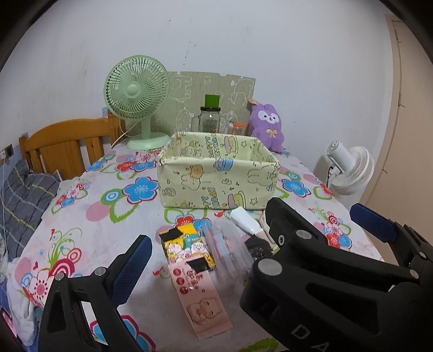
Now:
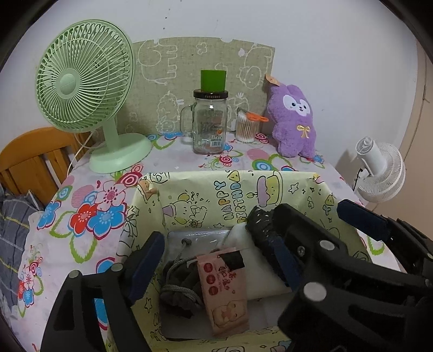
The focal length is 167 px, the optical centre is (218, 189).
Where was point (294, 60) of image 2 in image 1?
[269, 86]
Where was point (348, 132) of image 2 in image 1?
[321, 140]
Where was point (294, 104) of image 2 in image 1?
[265, 116]
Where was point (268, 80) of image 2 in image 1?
[249, 101]
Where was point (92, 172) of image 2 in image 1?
[130, 149]
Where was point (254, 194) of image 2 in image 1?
[223, 145]
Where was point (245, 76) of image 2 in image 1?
[235, 99]
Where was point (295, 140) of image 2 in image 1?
[265, 139]
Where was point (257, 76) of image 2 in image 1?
[243, 99]
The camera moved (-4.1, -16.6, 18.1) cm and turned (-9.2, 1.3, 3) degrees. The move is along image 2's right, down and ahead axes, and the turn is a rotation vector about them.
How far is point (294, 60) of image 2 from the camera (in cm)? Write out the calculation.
In image 1: (269, 86)
Lens distortion: too large to triangulate
Estimated depth ≈ 34.5 cm
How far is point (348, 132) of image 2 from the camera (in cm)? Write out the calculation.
In image 1: (321, 140)
Lens distortion: too large to triangulate
Estimated depth ≈ 53.0 cm
